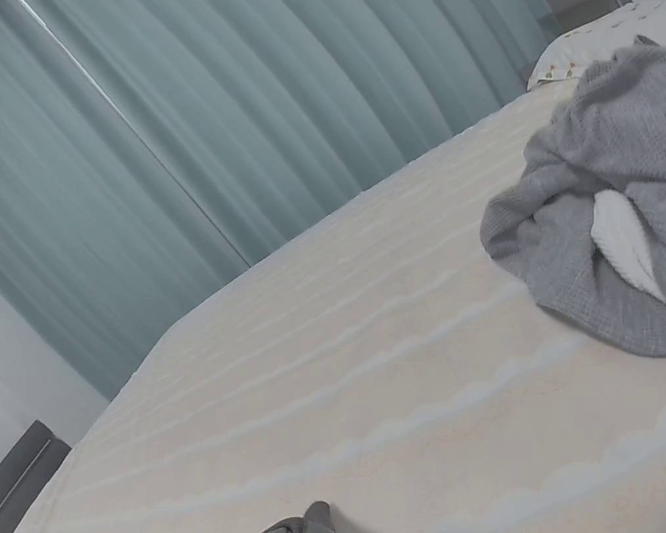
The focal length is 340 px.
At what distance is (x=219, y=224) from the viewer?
1.441 metres

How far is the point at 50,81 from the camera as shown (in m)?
1.247

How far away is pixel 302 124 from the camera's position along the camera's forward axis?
127.7 cm

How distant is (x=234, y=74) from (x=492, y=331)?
4.431ft

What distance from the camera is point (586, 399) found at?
0.461 ft

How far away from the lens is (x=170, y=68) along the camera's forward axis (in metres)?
1.216

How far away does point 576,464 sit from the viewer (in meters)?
0.116

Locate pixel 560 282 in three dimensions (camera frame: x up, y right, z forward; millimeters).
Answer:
(-3, 137, 189)

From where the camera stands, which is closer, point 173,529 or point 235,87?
point 173,529

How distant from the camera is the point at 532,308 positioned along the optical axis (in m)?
0.219

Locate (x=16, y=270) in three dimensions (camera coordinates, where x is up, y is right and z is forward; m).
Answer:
(0.100, -1.996, 1.650)

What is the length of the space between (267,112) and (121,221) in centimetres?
86.2

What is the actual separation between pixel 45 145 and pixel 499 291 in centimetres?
201.3

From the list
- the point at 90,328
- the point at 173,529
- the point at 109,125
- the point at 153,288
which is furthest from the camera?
the point at 90,328

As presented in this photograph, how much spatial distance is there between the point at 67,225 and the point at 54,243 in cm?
17.7

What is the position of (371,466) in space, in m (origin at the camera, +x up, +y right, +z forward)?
(-0.117, 0.026, 0.180)

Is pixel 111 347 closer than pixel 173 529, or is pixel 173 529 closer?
pixel 173 529

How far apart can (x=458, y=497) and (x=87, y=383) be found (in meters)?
2.709

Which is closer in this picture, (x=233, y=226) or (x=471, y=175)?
(x=471, y=175)

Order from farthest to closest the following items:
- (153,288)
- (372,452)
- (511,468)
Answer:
(153,288) → (372,452) → (511,468)

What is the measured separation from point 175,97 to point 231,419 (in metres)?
1.364

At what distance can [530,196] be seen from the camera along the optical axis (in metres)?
0.255

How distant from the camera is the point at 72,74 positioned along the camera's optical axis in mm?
1239
